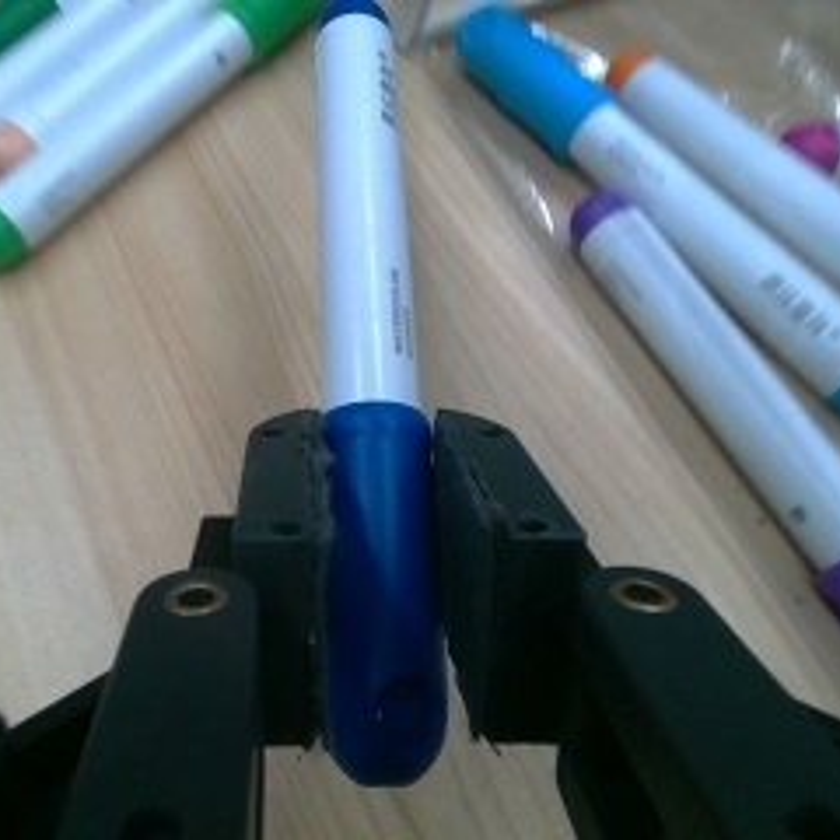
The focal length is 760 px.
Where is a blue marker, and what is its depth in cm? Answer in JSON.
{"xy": [838, 351], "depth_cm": 14.6}
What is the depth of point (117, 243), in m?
0.18
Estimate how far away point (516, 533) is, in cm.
7.2
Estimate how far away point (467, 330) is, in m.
0.17
